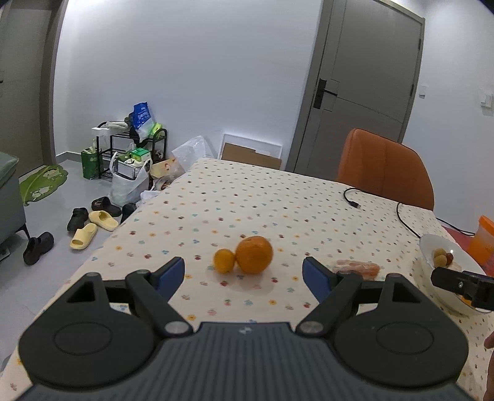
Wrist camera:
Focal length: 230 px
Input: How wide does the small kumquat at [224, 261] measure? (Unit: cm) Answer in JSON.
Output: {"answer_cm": 2.4}
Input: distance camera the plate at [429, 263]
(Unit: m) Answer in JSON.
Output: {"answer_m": 0.247}
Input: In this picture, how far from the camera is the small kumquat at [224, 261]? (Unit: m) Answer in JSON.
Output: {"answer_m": 0.232}
